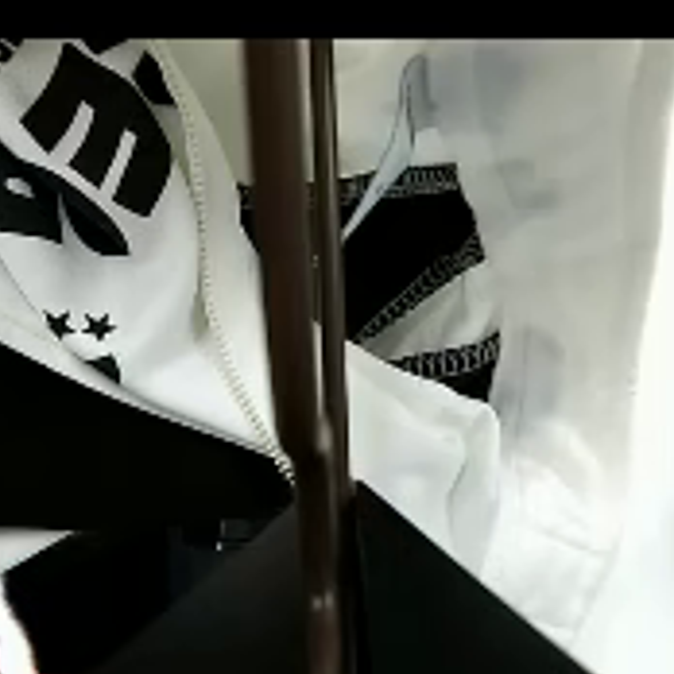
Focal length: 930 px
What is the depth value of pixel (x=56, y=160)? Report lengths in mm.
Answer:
~210 mm
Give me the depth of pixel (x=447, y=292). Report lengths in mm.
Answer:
~267 mm
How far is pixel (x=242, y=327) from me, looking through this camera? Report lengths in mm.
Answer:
~230 mm
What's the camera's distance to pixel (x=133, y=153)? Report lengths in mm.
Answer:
~219 mm
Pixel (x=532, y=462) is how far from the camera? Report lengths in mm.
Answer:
~267 mm
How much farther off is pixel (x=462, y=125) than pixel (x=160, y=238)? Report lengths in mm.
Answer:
~64 mm
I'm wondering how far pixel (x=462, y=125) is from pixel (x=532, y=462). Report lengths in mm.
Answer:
~103 mm
